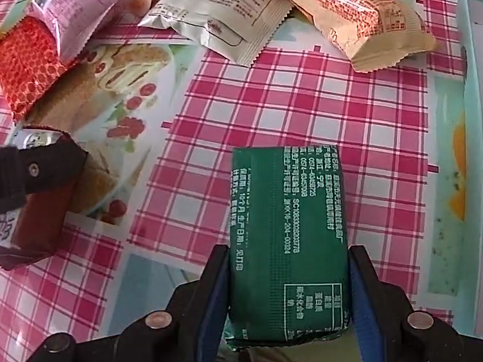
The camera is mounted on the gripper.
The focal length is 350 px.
**Which one is closer to the lens, the white packet near (226, 12) or the orange packet near (378, 30), in this image?**
orange packet

**From this photo, how wide is the green packet near (289, 243)? (Unit: cm) Just the number.**
3.8

**How far from the camera would you say the green packet near (289, 243) is? (Unit: cm) Just the number.**
11.2

**Checking: how far is the white packet near (226, 12) from the green packet near (289, 243)? (Unit: cm) Just the number.**
13.6

